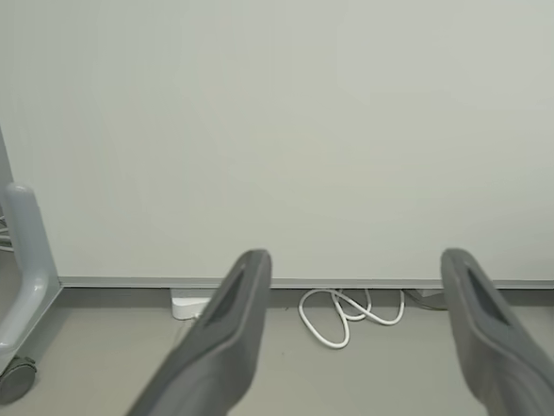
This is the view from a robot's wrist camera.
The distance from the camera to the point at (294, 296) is 895 mm.
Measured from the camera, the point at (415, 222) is 751 mm away.
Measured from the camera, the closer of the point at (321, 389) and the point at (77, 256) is the point at (321, 389).
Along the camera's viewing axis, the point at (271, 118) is 682 mm out.
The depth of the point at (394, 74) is 639 mm.
